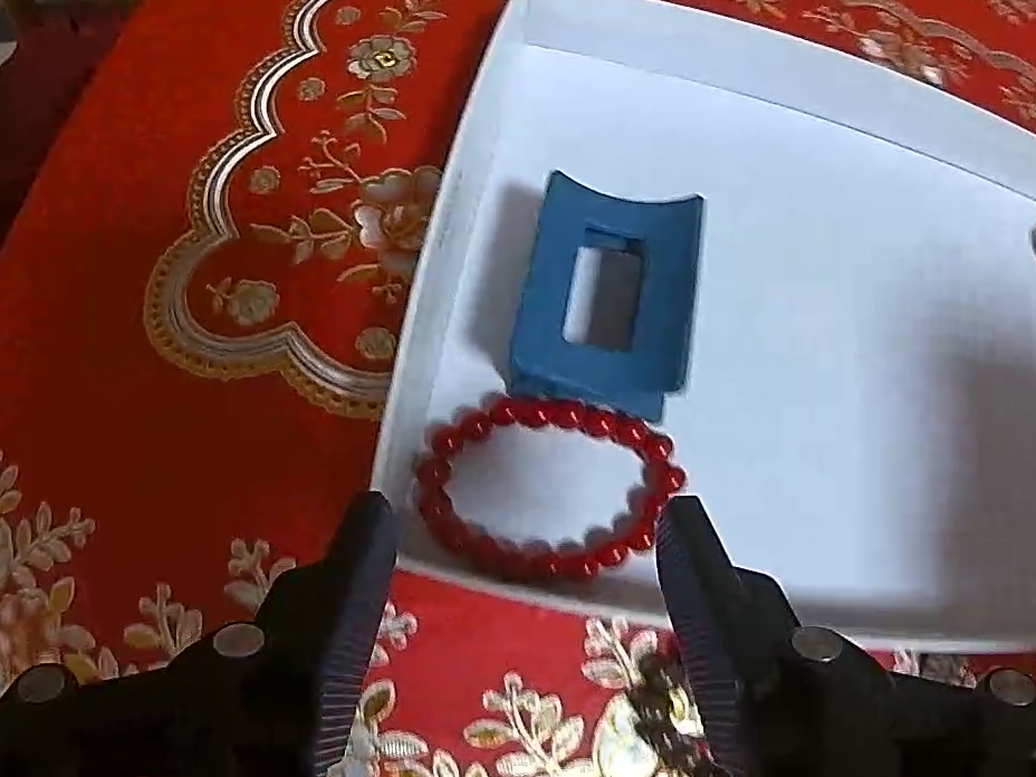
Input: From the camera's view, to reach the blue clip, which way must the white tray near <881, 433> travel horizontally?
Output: left
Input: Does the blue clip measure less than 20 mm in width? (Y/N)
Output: N
